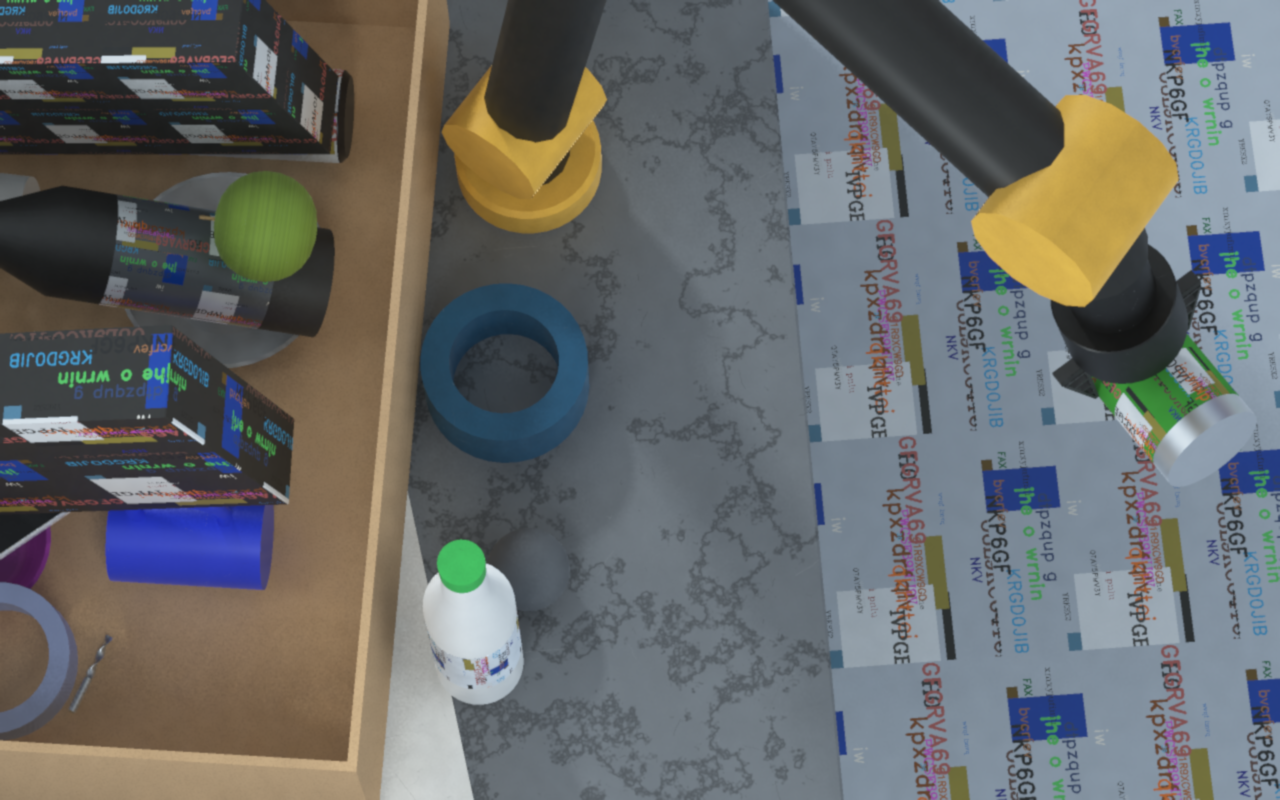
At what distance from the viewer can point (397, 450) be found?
248.8cm

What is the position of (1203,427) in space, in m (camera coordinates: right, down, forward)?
(0.332, 0.016, 2.189)

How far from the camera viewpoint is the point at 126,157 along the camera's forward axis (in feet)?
8.735

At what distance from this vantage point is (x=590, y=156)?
2.627m

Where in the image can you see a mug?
(192, 546)

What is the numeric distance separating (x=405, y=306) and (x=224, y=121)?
0.179 metres

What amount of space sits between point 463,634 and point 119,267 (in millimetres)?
352

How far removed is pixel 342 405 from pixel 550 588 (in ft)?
0.692

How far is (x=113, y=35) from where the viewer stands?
2.415 metres

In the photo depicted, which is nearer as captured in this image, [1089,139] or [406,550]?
[1089,139]

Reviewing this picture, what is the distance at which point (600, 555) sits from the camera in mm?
2565

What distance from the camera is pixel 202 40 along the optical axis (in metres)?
2.398

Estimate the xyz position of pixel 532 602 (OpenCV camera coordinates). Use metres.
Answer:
(-0.073, 0.137, 2.514)

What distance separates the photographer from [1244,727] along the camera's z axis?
3322mm

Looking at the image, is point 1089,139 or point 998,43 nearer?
point 1089,139

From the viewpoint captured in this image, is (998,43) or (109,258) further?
(998,43)

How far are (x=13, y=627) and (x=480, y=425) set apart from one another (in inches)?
13.72

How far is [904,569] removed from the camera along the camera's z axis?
11.072 ft
